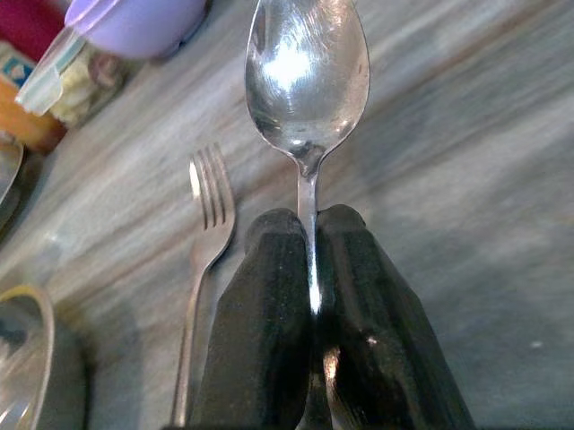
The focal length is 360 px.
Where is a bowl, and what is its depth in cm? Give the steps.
Pixel: (132, 29)
Endpoints: (74, 29), (195, 29)
Span in pixels = 195 − 74 = 121 px
Physical span ≈ 9.1 cm
Depth = focal length × physical span ÷ span in pixels = 360 × 9.1 ÷ 121 = 27.1 cm
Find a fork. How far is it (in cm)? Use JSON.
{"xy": [208, 175], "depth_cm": 17.3}
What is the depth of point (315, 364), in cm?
7.5
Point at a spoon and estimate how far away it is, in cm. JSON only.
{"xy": [308, 55], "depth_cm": 11.7}
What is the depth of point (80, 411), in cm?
14.1
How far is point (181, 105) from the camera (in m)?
0.24
